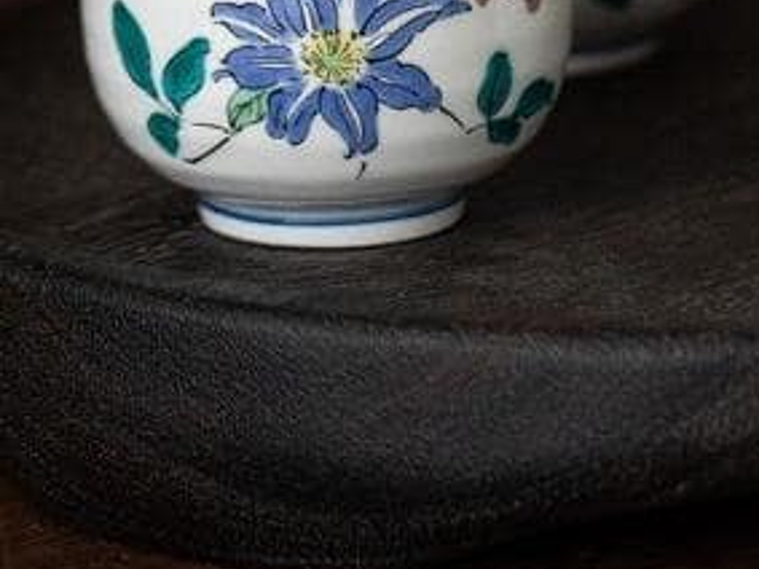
length of the cup foot ring at (331, 224) = 40 mm
the cup foot ring at (331, 224) z-depth = 751 mm
